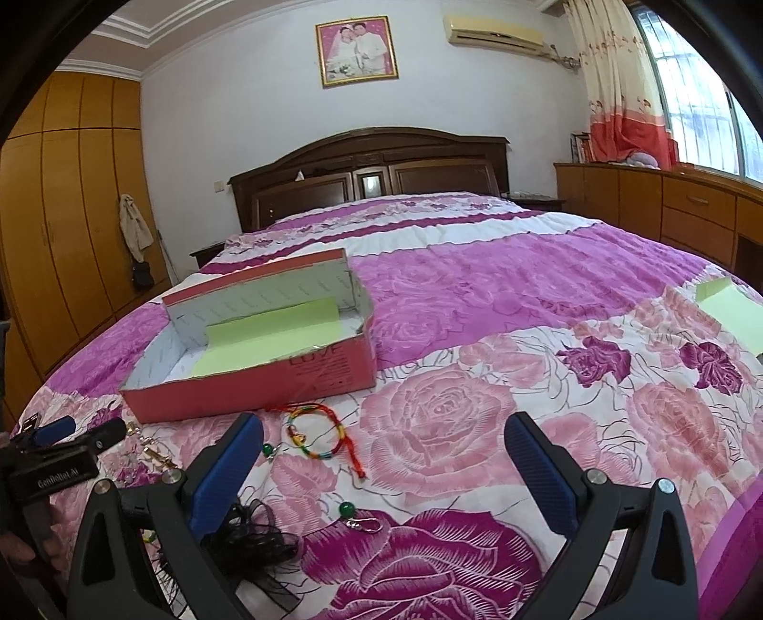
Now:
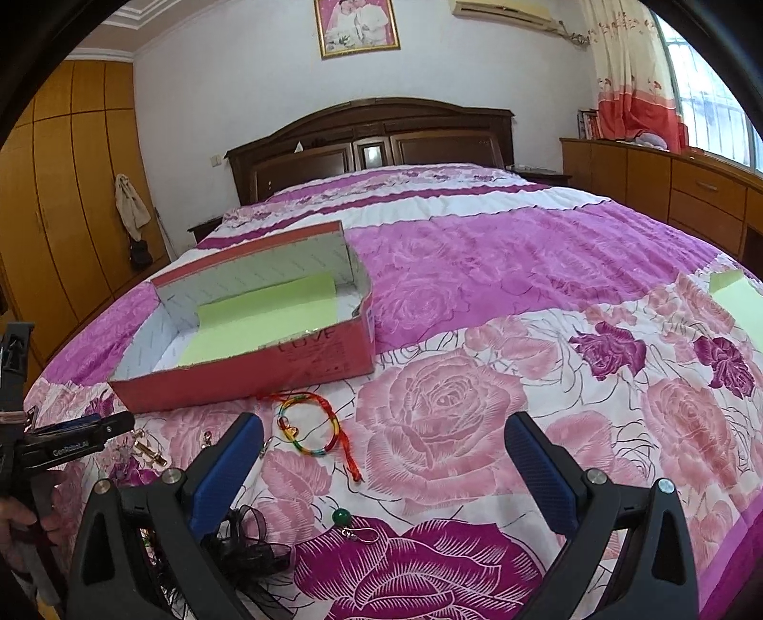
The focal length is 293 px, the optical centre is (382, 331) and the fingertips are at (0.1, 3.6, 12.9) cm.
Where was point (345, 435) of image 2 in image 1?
[350, 440]
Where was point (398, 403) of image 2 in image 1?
[398, 412]
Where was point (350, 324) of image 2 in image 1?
[354, 341]
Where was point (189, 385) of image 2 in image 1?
[200, 395]
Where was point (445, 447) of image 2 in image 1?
[442, 448]
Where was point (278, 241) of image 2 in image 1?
[284, 267]
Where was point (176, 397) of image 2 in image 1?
[187, 407]
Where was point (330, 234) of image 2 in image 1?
[334, 261]
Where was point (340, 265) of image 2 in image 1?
[343, 290]
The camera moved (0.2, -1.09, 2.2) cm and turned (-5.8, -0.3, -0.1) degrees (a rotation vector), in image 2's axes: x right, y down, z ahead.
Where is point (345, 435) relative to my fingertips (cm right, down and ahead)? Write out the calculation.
Same point in image 1: (350, 440)
Lens distortion: small
With the camera's turn undone = (350, 440) rotated by (5.8, 0.3, 0.1) degrees = (352, 407)
Parallax in y = 407 − 435 = -28 px
Pixels from centre = 407 − 331 = 76 px
Depth = (focal length × move down − pixels from centre × move ahead) / parallax = (293 × (-1.09) − 76 × 2.2) / (-28) = (-319.37 − 167.2) / (-28) = -486.57 / (-28) = 17.4 cm
Right of the camera ≈ -2.3 cm
Down from the camera ≈ 6.5 cm
From the fingertips = (right, down, depth) − fingertips = (-2.3, 6.5, 17.4) − (0.1, 3.6, 12.9) = (-2.4, 2.9, 4.5) cm
Between the fingers? no
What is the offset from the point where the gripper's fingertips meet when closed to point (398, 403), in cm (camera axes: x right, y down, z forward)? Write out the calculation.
Same point in image 1: (398, 412)
Lens distortion: small
With the camera's turn undone = (398, 412) rotated by (5.8, 0.3, 0.1) degrees = (399, 381)
Parallax in y = 381 − 403 = -22 px
Pixels from centre = 381 − 331 = 50 px
Depth = (focal length × move down − pixels from centre × move ahead) / parallax = (293 × (-1.09) − 50 × 2.2) / (-22) = (-319.37 − 110) / (-22) = -429.37 / (-22) = 19.5 cm
Right of the camera = (x − centre x) × depth / focal length = (398 − 382) × 19.5 / 293 = 1.1 cm
Down from the camera = (y − centre y) × depth / focal length = (403 − 331) × 19.5 / 293 = 4.8 cm
From the fingertips = (right, down, depth) − fingertips = (1.1, 4.8, 19.5) − (0.1, 3.6, 12.9) = (1.0, 1.2, 6.6) cm
Between the fingers? no
